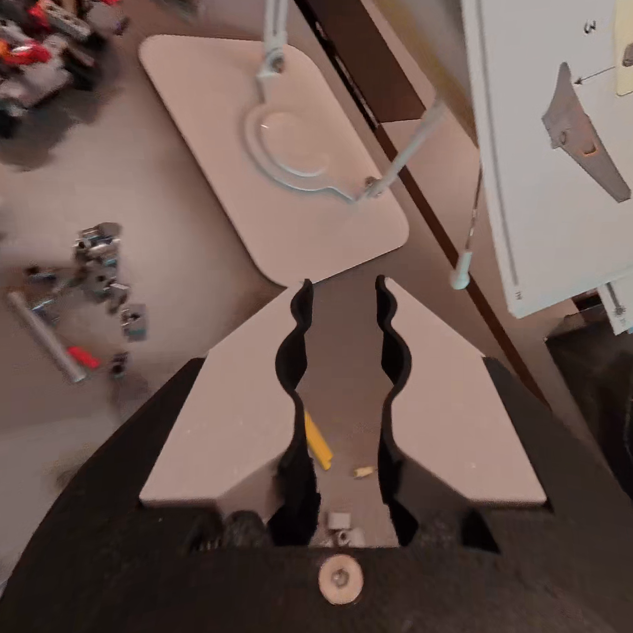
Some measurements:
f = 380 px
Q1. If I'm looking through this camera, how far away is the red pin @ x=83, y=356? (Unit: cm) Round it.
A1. The red pin @ x=83, y=356 sits about 21 centimeters away.

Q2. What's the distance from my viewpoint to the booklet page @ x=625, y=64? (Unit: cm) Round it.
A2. 15 centimeters.

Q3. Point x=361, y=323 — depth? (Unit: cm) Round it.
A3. 30 centimeters or so.

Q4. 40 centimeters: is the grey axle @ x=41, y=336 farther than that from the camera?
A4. no

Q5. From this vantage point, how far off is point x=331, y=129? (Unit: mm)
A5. Point x=331, y=129 sits about 355 millimeters away.

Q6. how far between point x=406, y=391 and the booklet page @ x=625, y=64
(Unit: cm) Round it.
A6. That's roughly 18 centimeters.

